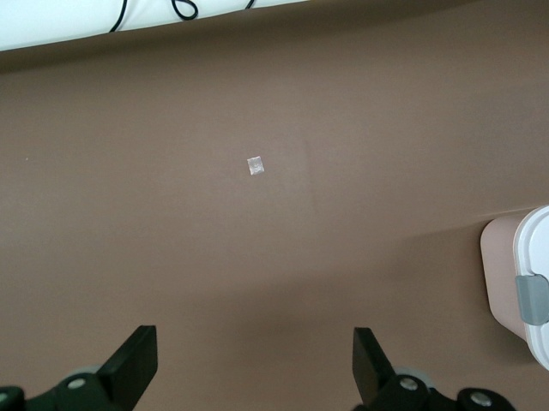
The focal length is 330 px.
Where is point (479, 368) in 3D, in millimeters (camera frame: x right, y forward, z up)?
(355, 579, -280)

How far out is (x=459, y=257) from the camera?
1.906 ft

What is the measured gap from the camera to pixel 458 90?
0.582 meters

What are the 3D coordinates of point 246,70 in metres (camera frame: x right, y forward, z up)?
(-0.055, 0.592, 0.248)

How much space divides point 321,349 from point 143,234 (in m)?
0.378

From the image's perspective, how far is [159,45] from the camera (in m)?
0.596

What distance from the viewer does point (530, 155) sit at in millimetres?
578

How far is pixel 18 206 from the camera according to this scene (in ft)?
1.974

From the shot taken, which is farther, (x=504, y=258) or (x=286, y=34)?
(x=286, y=34)

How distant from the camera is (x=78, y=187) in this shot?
0.599 metres

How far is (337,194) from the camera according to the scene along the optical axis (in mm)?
587

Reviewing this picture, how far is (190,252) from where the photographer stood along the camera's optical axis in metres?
0.593

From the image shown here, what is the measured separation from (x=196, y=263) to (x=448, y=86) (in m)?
0.547

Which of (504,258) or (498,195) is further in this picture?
(498,195)

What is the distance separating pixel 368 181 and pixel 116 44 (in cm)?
51.8

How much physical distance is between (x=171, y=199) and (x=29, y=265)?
290mm
